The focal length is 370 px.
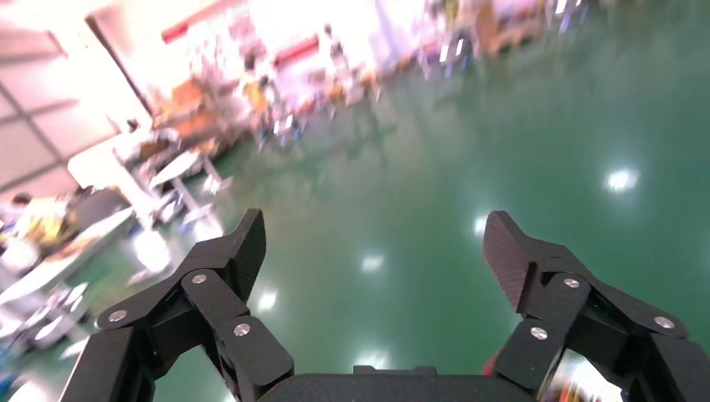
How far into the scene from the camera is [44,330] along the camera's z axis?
315.1 cm

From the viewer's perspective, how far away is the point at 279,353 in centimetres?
8.2

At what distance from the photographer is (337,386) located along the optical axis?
0.222ft
